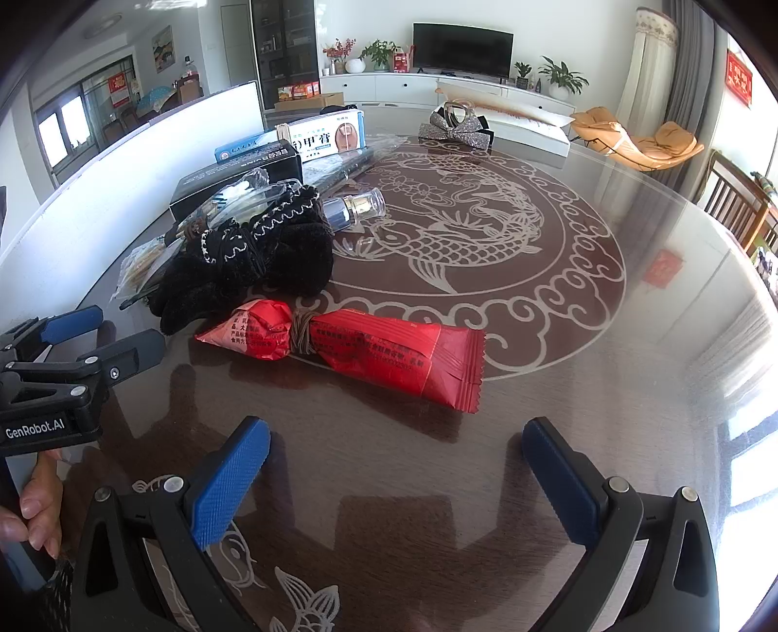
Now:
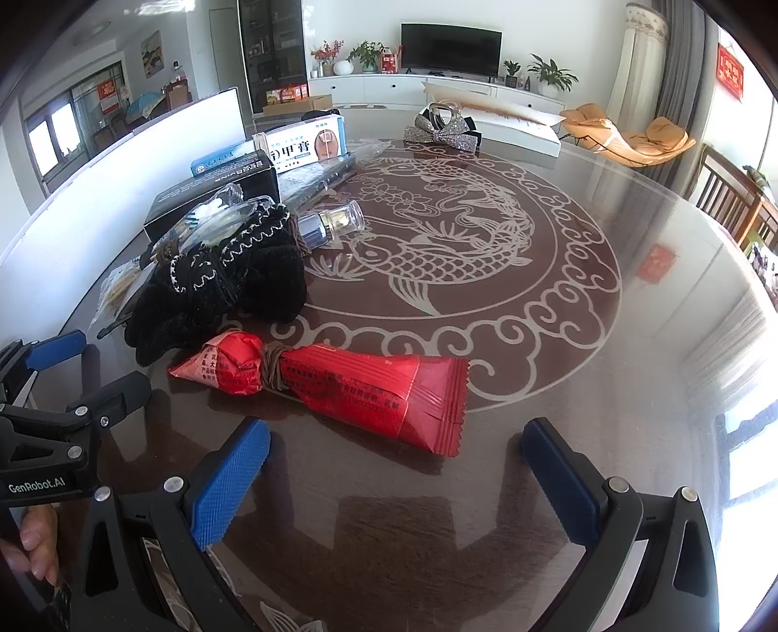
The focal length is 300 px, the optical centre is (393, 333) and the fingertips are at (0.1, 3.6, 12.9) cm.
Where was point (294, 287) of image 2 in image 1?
[323, 260]
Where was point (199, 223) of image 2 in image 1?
[227, 203]
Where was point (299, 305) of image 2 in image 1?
[325, 279]
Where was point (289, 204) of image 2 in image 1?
[316, 188]
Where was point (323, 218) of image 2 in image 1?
[347, 202]
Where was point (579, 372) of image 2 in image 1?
[586, 350]
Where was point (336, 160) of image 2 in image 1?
[355, 152]
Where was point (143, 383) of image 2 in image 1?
[159, 342]
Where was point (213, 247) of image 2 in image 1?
[243, 223]
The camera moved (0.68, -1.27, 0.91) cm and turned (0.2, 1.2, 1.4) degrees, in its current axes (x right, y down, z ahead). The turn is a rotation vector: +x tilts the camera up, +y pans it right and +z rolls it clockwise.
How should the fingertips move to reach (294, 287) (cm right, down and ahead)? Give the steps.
Match in image 1: (323, 260)
Lens distortion: small
Corrected for the turn = (323, 260) rotated by (-0.2, -1.2, -1.4) degrees = (315, 263)
Shift in y = 263 - 287 = -24 px
Pixels from centre = 263 - 333 = -70 px
Depth = (focal length × move down - pixels from centre × move ahead) / shift = (300 × (-1.27) - (-70) × 0.91) / (-24) = (-381 - (-63.7)) / (-24) = -317.3 / (-24) = 13.2 cm
Right of the camera ≈ -4.6 cm
Down from the camera ≈ -2.1 cm
Offset = (right, down, depth) - fingertips = (-4.6, -2.1, 13.2) - (0.1, 3.6, 12.9) = (-4.7, -5.7, 0.3) cm
Between the fingers? no
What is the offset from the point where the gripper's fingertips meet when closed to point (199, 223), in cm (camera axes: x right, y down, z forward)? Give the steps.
Match in image 1: (227, 203)
Lens distortion: too large to triangulate
Estimated depth ≈ 14.2 cm
Right of the camera ≈ -11.5 cm
Down from the camera ≈ -6.6 cm
Offset = (right, down, depth) - fingertips = (-11.5, -6.6, 14.2) - (0.1, 3.6, 12.9) = (-11.6, -10.2, 1.3) cm
Between the fingers? no
